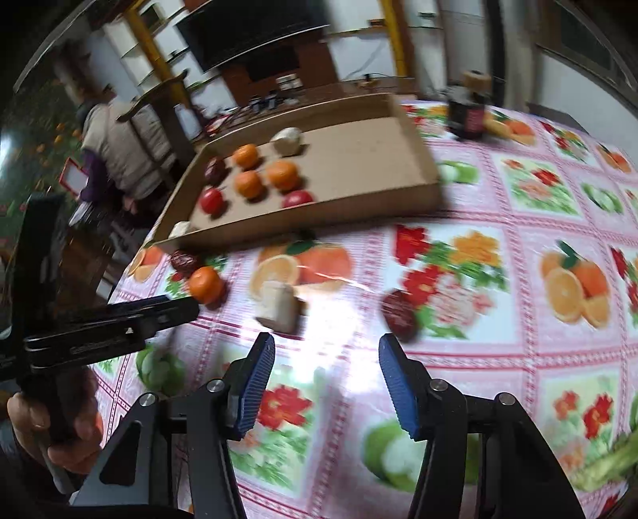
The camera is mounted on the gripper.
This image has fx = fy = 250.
Find the depth of pixel (366,98). In m, please. Answer: 0.269 m
If I'm looking through this camera, how far away is pixel (221,97) (m)? Answer: 1.855 m
How far is pixel (491,394) from me, looking through this camera (m)? Answer: 0.112 m
Give the depth of pixel (271,232) relative to the camera. In m, please. Answer: 0.221 m
What's the range from the camera to pixel (373,309) (m)? Answer: 0.165 m
Estimate, in the real 3D scene, the distance from pixel (447,140) to pixel (373,309). In m, please. Answer: 0.235 m
what is distance of pixel (306,401) to the camera
In m, please. Answer: 0.144 m
How far from the camera would you say pixel (447,140) is (m)? Answer: 0.242 m
